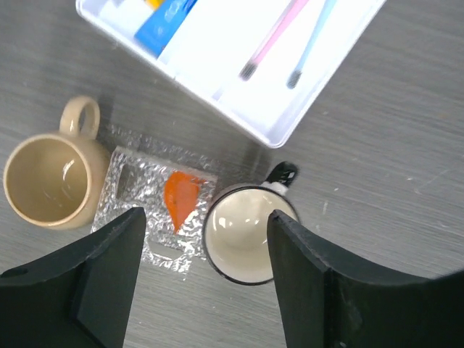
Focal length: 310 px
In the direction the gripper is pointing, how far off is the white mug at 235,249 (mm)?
57
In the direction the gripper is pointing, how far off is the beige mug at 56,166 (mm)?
151
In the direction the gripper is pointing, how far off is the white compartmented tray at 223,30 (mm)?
286
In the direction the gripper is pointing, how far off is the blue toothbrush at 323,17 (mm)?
294
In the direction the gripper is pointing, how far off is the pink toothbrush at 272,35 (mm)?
280
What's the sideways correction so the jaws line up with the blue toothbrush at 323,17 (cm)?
right: 13.7
